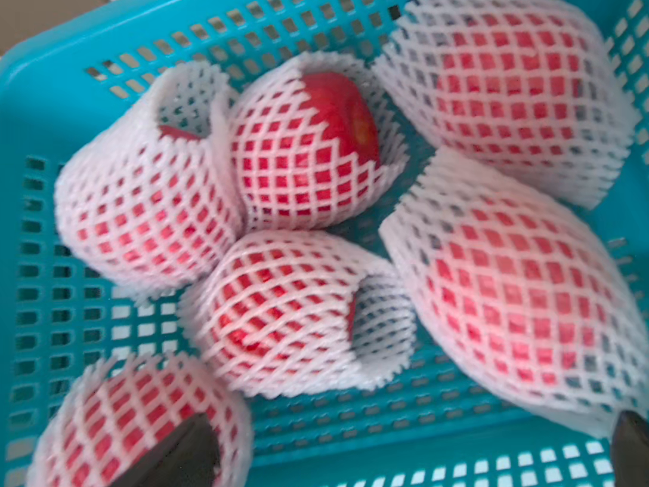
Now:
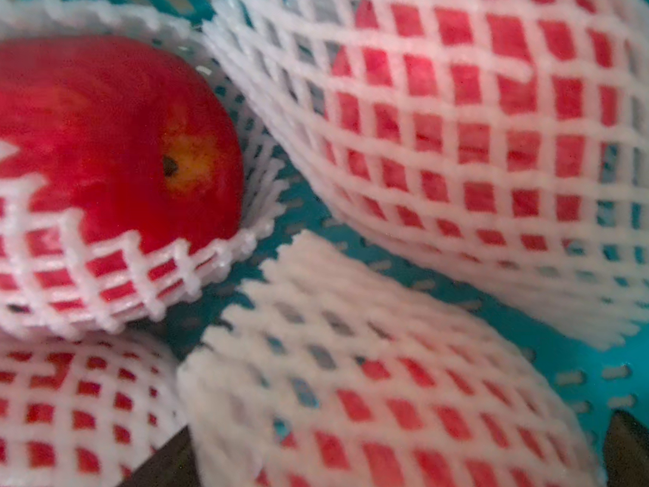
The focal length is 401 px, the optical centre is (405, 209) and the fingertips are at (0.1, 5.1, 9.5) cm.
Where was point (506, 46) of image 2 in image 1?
[524, 43]
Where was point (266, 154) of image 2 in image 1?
[393, 133]
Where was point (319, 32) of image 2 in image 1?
[438, 50]
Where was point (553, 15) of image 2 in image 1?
[543, 28]
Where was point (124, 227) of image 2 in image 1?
[351, 150]
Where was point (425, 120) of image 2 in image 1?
[490, 81]
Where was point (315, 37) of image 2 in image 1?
[436, 53]
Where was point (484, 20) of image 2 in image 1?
[513, 35]
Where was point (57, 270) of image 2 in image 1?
[325, 170]
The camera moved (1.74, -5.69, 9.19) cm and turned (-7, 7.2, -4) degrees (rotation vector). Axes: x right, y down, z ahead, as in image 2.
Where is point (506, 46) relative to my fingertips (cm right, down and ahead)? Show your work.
Same point in image 1: (524, 43)
Lens distortion: small, but non-square pixels can throw off triangulation
Depth ≈ 7.6 cm
Right of the camera ≈ 1.9 cm
Down from the camera ≈ -2.9 cm
Offset = (right, down, depth) − fingertips = (1.9, -2.9, 7.6) − (0.1, 5.1, 9.5) = (1.8, -8.0, -1.9) cm
Between the fingers? no
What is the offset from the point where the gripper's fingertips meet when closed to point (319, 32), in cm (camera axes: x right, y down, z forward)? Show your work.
Same point in image 1: (438, 50)
Lens distortion: small
With the camera's turn undone = (438, 50) rotated by (7, -7.2, 4) degrees = (401, -8)
Shift in x = 401 − 319 = 82 px
Pixels from centre = 401 − 405 = -4 px
Depth = (focal length × move right − pixels from centre × move ahead) ÷ shift = (401 × 1.74 − (-4) × 9.19) ÷ 82 = (697.74 − (-36.76)) ÷ 82 = 734.5 ÷ 82 = 9.0 cm
Right of the camera ≈ -1.9 cm
Down from the camera ≈ -3.7 cm
Offset = (right, down, depth) − fingertips = (-1.9, -3.7, 9.0) − (0.1, 5.1, 9.5) = (-2.0, -8.8, -0.5) cm
Between the fingers? no
